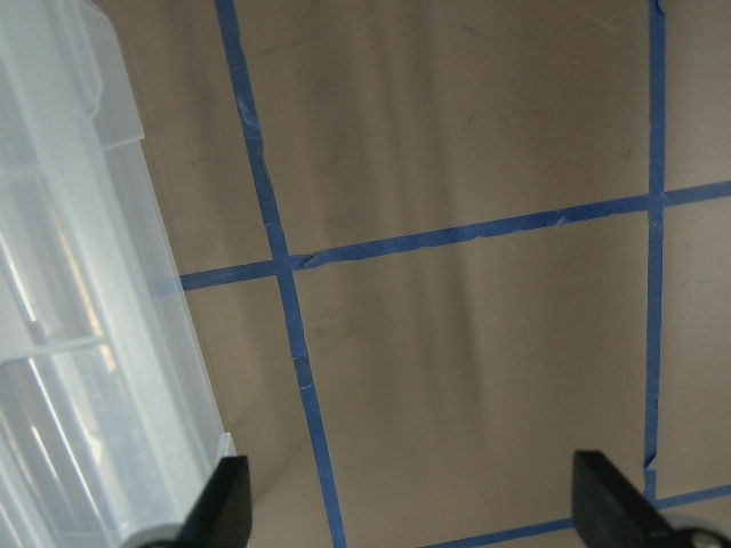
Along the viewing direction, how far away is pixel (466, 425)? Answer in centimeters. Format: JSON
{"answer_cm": 37.1}
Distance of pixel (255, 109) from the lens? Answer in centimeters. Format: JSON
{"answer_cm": 29.7}
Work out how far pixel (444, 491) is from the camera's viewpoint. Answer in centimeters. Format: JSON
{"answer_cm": 38.7}
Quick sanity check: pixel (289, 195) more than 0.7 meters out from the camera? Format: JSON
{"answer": false}
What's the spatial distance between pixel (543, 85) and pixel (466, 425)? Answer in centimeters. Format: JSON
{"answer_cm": 22.7}
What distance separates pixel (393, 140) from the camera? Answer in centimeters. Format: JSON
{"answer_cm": 30.9}
